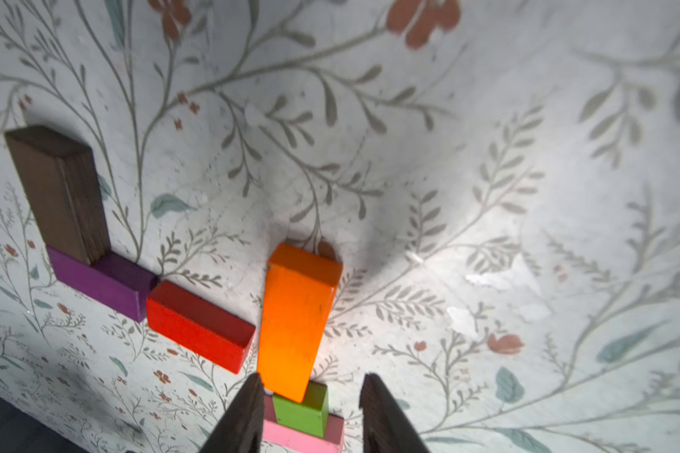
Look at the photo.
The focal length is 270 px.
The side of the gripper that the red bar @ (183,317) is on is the left.
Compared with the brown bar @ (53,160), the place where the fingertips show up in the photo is lower.
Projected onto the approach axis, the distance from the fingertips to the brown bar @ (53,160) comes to 5.0 cm.
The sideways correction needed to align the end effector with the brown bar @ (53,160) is 11.2 cm to the left.
